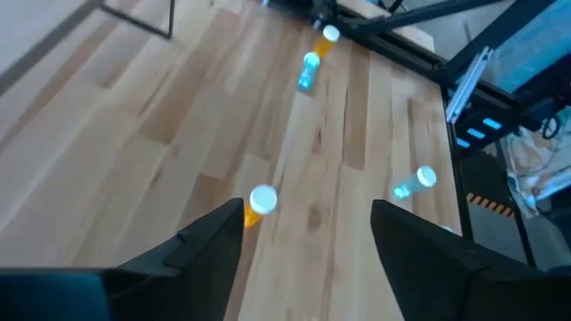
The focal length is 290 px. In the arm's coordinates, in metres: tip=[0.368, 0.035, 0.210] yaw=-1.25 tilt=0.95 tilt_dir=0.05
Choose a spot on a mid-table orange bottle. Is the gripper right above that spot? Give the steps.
Mid-table orange bottle: pixel (259, 203)
Spot straight below the gripper: (218, 291)
Offset right in the image ≈ 0.020 m
Offset up in the image ≈ 0.074 m
Image right, in the arm's axes = (cos(yaw), sin(yaw)) = (cos(-1.25), sin(-1.25)) = (0.315, -0.949)
Image up, in the arm's axes = (-sin(yaw), cos(yaw)) = (0.949, 0.315)
Move = offset right · image right + offset up · image up = 0.020 · (0.315, -0.949) + 0.074 · (0.949, 0.315) = (0.077, 0.004) m
Goal = tip + move = (0.368, 0.035) + (0.077, 0.004) = (0.445, 0.039) m
Length of the move = √(0.077² + 0.004²) = 0.077 m
Lined up (within 0.02 m)? 0.077 ≥ 0.02, so no
